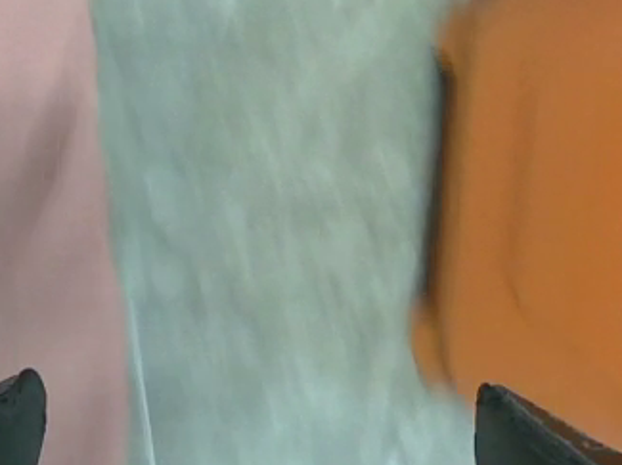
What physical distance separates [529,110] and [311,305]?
130 mm

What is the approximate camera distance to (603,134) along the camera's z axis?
314 mm

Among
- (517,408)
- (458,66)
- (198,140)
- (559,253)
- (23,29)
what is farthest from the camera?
(458,66)

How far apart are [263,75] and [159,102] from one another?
2.15 inches

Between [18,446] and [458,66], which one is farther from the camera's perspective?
[458,66]

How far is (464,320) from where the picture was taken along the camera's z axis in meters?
0.36

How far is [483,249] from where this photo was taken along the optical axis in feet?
1.17

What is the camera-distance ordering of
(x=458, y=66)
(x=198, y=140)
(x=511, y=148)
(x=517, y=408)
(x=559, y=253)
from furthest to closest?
1. (x=458, y=66)
2. (x=511, y=148)
3. (x=559, y=253)
4. (x=198, y=140)
5. (x=517, y=408)

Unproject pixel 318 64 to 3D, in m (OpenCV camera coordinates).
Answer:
(0.003, -0.074, 0.344)

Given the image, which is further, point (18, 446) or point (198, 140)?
point (198, 140)

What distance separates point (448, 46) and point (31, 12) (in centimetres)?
21.3

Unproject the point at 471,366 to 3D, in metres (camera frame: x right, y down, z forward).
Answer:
(0.079, 0.066, 0.367)

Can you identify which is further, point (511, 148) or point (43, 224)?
point (511, 148)

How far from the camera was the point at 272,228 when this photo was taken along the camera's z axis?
0.33m

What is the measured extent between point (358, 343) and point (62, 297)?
0.16 meters

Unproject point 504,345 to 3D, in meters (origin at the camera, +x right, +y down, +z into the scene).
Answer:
(0.090, 0.053, 0.348)

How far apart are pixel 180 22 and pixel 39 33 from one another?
0.06m

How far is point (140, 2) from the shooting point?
275 mm

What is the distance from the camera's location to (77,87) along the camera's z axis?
0.841ft

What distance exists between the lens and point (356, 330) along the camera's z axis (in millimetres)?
370

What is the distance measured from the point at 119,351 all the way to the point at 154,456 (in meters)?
0.05

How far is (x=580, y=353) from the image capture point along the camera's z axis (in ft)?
1.04

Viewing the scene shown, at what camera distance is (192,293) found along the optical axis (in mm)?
294
